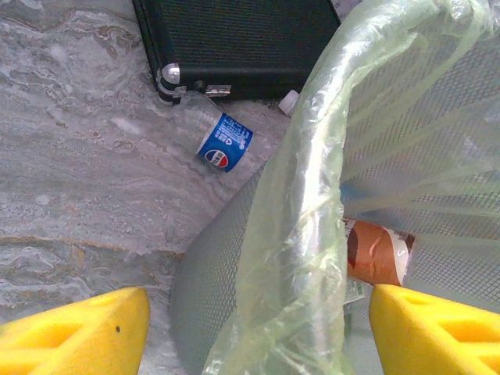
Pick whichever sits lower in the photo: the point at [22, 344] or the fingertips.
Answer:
the point at [22, 344]
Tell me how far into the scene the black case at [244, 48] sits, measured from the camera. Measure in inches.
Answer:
about 14.6 inches
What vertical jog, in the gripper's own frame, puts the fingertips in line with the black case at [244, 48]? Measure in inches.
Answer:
up: 2.5 inches
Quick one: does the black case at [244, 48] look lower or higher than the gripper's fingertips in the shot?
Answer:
higher
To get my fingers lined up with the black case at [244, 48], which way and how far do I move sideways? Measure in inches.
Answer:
left: 0.7 inches
